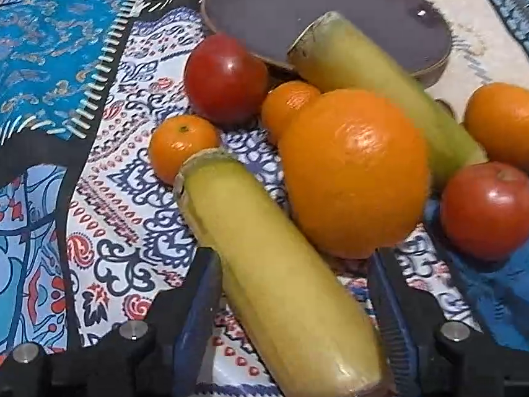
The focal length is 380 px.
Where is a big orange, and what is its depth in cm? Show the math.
Pixel: (352, 154)
Edge pixels: (287, 186), (427, 158)
Size in pixels = sqrt((427 - 287)^2 + (186 - 158)^2) = 143 px
Actual size: about 5.3 cm
Depth = focal length * actual size / size in pixels = 380 * 5.3 / 143 = 14.1 cm
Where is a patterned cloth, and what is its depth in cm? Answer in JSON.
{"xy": [21, 137], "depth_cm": 17.0}
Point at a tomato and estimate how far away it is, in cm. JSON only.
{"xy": [489, 209], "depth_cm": 14.8}
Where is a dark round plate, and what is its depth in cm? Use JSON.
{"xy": [262, 5], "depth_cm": 29.1}
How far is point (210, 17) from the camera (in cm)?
25.0
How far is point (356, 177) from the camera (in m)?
0.129
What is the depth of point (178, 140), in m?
0.165
